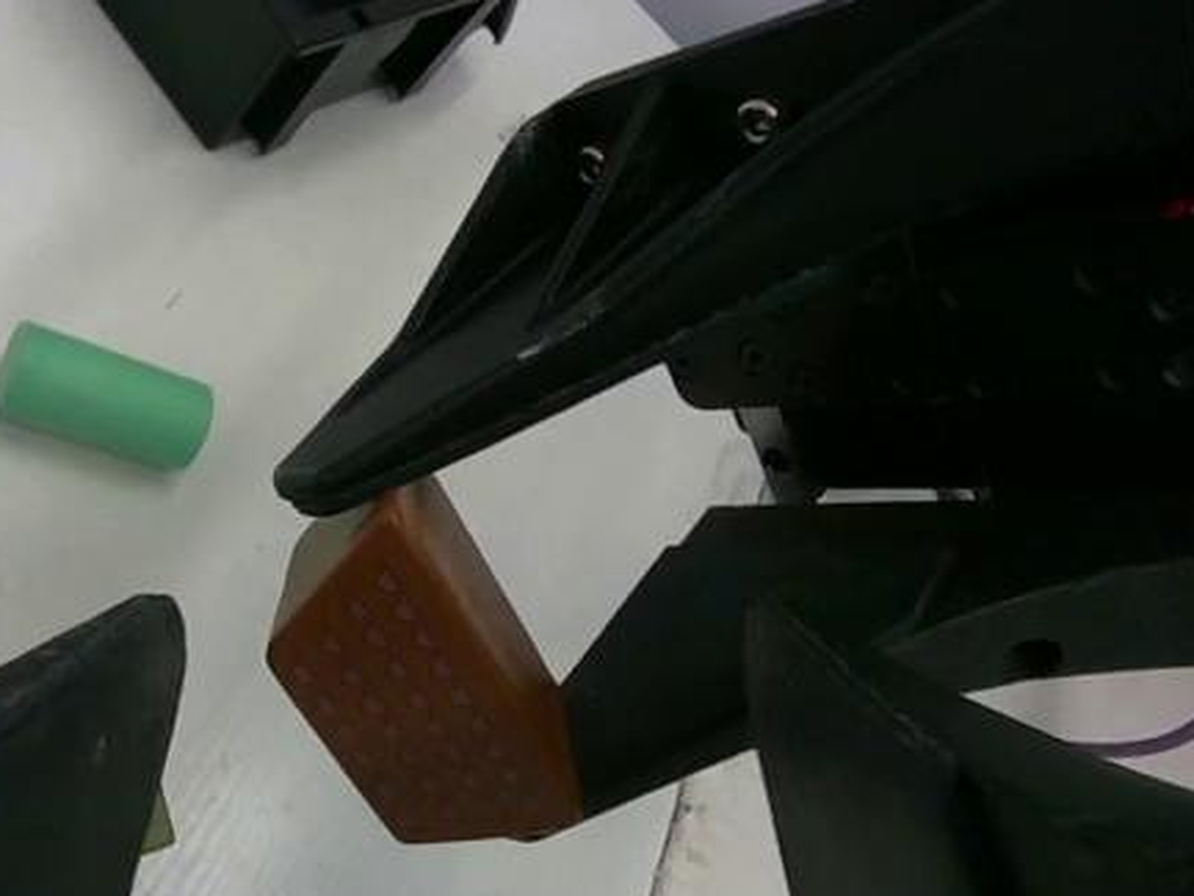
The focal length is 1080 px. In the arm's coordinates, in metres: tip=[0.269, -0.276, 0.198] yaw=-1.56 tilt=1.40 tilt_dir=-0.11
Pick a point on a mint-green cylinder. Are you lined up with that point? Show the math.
Mint-green cylinder: pixel (103, 399)
Where the gripper would land if lowered straight down: (452, 673)
Error right in the picture ≈ -0.023 m
Error up in the picture ≈ 0.133 m
Picture right, in the arm's axes = (cos(yaw), sin(yaw)) = (cos(-1.56), sin(-1.56)) = (0.011, -1.000)
Picture up, in the arm's axes = (-sin(yaw), cos(yaw)) = (1.000, 0.011)
Move = error right · picture right + error up · picture up = -0.023 · (0.011, -1.000) + 0.133 · (1.000, 0.011) = (0.133, 0.024) m
New position = tip + move = (0.269, -0.276) + (0.133, 0.024) = (0.402, -0.252) m
Length of the move = √(0.133² + 0.024²) = 0.135 m
Lined up (within 0.02 m)? 0.135 ≥ 0.02, so no
